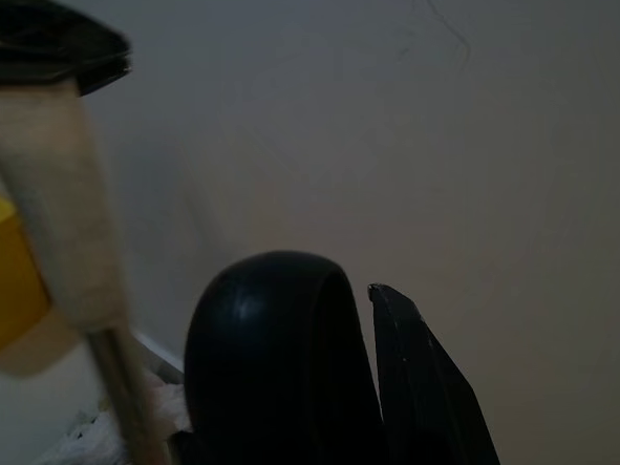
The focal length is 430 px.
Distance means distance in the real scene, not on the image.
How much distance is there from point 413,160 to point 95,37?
214mm

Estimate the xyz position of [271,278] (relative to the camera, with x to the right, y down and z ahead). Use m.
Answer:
(-0.006, 0.007, 0.069)

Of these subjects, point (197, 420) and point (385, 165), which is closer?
point (197, 420)

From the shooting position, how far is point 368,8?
0.267 metres

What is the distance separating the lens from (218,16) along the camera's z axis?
33.5 cm

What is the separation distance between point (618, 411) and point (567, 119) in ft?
0.705

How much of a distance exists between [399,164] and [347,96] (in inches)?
2.42

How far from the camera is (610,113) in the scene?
8.72 inches

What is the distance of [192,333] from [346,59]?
26.5 cm

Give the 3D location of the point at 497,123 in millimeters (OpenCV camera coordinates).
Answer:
(114, -66, 256)

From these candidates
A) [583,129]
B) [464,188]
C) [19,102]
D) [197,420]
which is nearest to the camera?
[197,420]

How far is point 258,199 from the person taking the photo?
0.411 metres

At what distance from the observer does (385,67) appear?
279 millimetres

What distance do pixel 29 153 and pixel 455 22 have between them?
226mm

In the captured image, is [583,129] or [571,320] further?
[571,320]

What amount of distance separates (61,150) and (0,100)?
0.022 meters

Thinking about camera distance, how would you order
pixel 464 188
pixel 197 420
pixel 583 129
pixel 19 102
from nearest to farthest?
pixel 197 420, pixel 19 102, pixel 583 129, pixel 464 188

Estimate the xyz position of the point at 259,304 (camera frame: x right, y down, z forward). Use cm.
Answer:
(-0.8, 1.1, 6.6)

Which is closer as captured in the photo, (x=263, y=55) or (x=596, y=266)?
(x=596, y=266)

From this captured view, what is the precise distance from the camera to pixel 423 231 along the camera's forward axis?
1.060ft

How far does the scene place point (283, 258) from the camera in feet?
0.243

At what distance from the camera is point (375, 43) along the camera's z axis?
0.903 ft

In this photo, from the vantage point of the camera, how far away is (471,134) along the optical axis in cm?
26.9
